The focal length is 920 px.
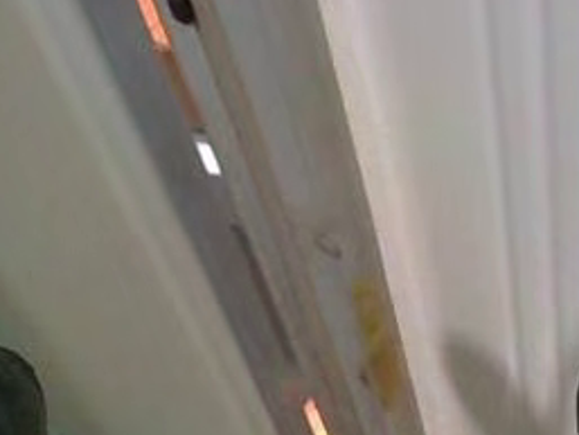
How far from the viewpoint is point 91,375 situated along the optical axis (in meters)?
0.35

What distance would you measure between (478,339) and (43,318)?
167 mm

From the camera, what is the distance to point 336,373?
0.985 ft

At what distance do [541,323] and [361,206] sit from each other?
6.2 cm

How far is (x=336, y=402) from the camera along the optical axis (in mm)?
313

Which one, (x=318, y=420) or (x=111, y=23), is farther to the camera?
(x=318, y=420)

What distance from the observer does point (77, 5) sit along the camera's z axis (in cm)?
22.5

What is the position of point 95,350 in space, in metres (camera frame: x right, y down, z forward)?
(-0.072, 0.049, 0.333)

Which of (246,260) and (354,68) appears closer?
(354,68)

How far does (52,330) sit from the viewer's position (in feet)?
1.09

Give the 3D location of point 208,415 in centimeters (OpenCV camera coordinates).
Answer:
(-3.1, 7.5, 33.8)

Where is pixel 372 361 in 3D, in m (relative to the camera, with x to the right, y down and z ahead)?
(0.026, 0.046, 0.288)

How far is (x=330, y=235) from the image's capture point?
253mm

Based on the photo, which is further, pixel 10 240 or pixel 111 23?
pixel 10 240

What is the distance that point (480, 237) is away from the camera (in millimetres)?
204

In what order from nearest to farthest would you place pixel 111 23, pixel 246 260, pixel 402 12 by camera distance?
pixel 402 12 → pixel 111 23 → pixel 246 260

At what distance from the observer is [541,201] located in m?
0.17

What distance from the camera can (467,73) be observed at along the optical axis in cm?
17.4

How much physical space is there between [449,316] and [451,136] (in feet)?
0.23

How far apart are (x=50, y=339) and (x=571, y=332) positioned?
21.5 centimetres

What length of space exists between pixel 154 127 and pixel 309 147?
0.149 ft

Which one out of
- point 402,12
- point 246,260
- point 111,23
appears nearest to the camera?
point 402,12

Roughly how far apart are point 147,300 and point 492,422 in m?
0.12
